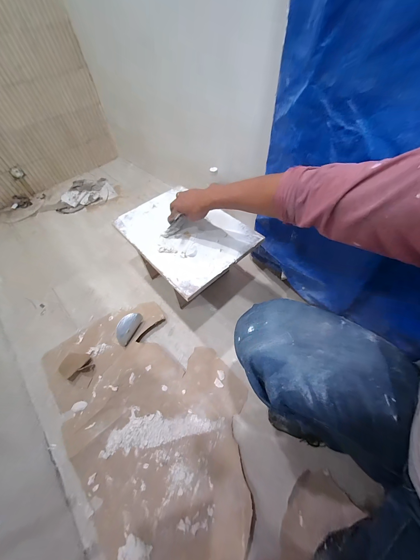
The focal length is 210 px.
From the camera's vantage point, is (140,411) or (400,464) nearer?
(400,464)

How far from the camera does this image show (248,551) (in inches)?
17.30

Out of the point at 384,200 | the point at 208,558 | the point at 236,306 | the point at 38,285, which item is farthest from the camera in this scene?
the point at 38,285

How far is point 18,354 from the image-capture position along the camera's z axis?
68.1 centimetres

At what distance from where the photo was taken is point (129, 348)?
2.206 ft

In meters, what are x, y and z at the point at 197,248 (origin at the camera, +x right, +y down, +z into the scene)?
(-0.034, -0.089, 0.593)

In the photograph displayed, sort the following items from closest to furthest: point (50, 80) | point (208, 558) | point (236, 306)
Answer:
point (208, 558), point (236, 306), point (50, 80)

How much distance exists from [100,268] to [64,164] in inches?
35.75

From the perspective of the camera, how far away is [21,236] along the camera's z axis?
1050 millimetres

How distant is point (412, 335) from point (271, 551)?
0.550 metres

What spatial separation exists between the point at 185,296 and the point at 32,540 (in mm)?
529

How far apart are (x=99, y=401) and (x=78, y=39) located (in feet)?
5.453

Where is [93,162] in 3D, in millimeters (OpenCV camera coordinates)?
(-793, -799, 1432)

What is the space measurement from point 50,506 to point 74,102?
5.712 feet

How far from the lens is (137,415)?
592 mm

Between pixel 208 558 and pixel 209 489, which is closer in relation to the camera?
pixel 208 558

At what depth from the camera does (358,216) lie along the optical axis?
0.864 feet

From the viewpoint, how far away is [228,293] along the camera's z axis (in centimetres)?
81.4

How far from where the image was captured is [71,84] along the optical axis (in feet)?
3.786

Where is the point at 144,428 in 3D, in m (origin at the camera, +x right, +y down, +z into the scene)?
(-0.180, 0.406, 0.576)

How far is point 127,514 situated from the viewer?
48.1 centimetres

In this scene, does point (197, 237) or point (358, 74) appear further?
point (197, 237)

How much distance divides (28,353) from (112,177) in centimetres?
114.1
